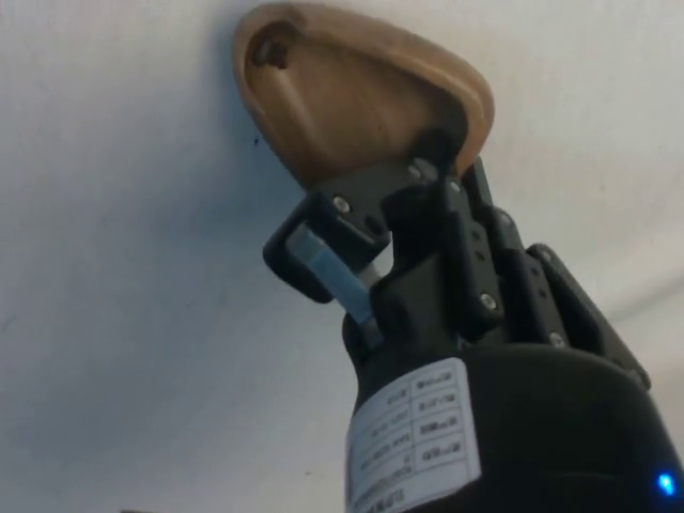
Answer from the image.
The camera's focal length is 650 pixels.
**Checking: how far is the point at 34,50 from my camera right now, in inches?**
I'd estimate 9.5 in.

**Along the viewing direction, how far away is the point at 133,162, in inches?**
Its depth is about 10.8 in.

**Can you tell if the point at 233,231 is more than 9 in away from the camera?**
yep

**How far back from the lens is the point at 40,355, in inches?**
I'd estimate 12.9 in.

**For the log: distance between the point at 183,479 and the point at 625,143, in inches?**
Just about 12.6 in.

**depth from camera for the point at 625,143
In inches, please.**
It's about 12.7 in away.

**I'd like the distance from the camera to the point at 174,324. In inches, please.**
13.1 in or so.

